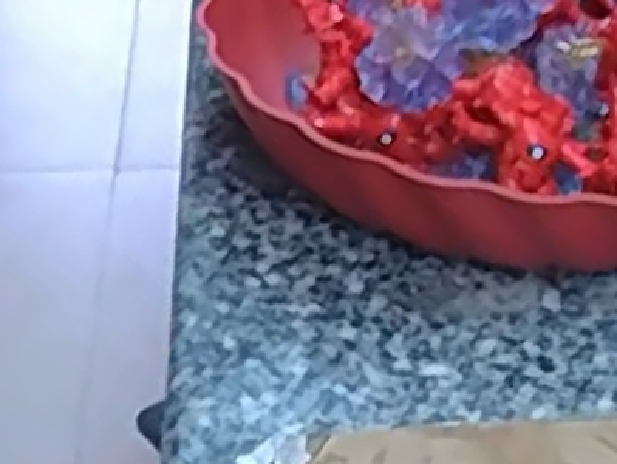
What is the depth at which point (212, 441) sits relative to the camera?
34.2cm

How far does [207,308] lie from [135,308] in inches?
48.41

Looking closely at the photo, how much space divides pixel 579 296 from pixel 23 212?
1471 millimetres

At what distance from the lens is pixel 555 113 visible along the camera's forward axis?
38.0 centimetres

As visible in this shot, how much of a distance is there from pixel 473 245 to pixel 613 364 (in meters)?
0.057

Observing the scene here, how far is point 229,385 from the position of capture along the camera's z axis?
0.360 meters

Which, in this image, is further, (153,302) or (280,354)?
(153,302)

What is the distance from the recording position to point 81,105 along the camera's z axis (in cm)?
215.8

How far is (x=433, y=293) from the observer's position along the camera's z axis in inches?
15.54

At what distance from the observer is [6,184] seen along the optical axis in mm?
1816

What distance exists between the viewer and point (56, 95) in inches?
87.26

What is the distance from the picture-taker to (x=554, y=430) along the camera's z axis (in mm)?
336

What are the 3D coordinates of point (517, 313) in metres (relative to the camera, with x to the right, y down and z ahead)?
(0.066, 0.026, 0.386)

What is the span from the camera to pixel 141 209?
1700 millimetres

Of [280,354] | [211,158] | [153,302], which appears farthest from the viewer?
[153,302]

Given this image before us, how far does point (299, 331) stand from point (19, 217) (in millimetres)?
1456

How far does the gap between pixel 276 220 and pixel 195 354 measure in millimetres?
72

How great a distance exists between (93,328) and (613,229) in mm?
1306

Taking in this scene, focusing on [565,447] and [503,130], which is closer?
[565,447]

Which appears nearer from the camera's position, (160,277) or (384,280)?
(384,280)

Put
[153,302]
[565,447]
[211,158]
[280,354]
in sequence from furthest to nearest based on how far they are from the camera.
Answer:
[153,302], [211,158], [280,354], [565,447]

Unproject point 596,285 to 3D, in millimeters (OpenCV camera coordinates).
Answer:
(94, 18, 396)

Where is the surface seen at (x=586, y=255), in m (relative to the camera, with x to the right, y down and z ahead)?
(0.087, 0.008, 0.376)
